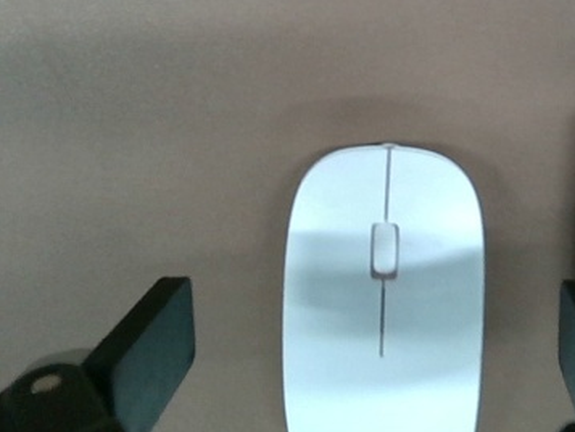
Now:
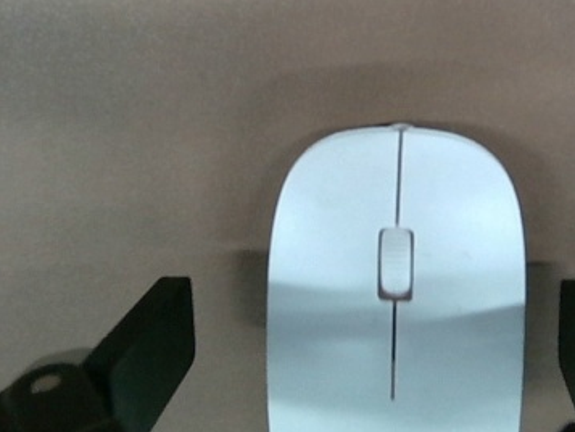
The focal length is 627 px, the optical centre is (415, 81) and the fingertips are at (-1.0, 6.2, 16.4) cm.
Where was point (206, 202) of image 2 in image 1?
[234, 205]
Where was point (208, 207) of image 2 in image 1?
[234, 209]
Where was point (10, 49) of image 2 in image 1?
[80, 81]
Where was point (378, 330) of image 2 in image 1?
[370, 304]
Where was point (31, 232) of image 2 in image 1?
[90, 229]
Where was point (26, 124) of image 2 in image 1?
[90, 142]
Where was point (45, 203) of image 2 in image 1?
[103, 206]
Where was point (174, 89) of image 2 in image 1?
[210, 114]
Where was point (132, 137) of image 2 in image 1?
[176, 153]
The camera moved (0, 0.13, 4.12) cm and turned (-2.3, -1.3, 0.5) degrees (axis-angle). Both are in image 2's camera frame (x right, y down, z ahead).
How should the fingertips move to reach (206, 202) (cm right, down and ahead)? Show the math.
Same point in image 1: (234, 205)
Lens distortion: small
Without the rotation = (234, 205) rotated by (2.3, 1.3, -0.5) degrees = (252, 180)
Shift in x = 252 - 206 = 46 px
Pixels from centre = 252 - 415 = -163 px
Depth = (focal length × move right - pixels from centre × move ahead) / shift = (627 × 0 - (-163) × 4.12) / 46 = (0 - (-671.56)) / 46 = 671.56 / 46 = 14.6 cm
Right of the camera = (x - centre x) × depth / focal length = (206 - 415) × 14.6 / 627 = -4.9 cm
Down from the camera = (y - centre y) × depth / focal length = (202 - 81) × 14.6 / 627 = 2.8 cm
Offset = (right, down, depth) - fingertips = (-4.9, 2.8, 14.6) - (-1.0, 6.2, 16.4) = (-3.9, -3.4, -1.8) cm
Between the fingers? no
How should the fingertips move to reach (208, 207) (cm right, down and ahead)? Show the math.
Same point in image 1: (234, 209)
Lens distortion: small
Without the rotation = (234, 209) rotated by (2.3, 1.3, -0.5) degrees = (252, 184)
Shift in x = 252 - 208 = 44 px
Pixels from centre = 252 - 415 = -163 px
Depth = (focal length × move right - pixels from centre × move ahead) / shift = (627 × 0 - (-163) × 4.12) / 44 = (0 - (-671.56)) / 44 = 671.56 / 44 = 15.3 cm
Right of the camera = (x - centre x) × depth / focal length = (208 - 415) × 15.3 / 627 = -5.1 cm
Down from the camera = (y - centre y) × depth / focal length = (207 - 81) × 15.3 / 627 = 3.1 cm
Offset = (right, down, depth) - fingertips = (-5.1, 3.1, 15.3) - (-1.0, 6.2, 16.4) = (-4.1, -3.1, -1.1) cm
Between the fingers? no
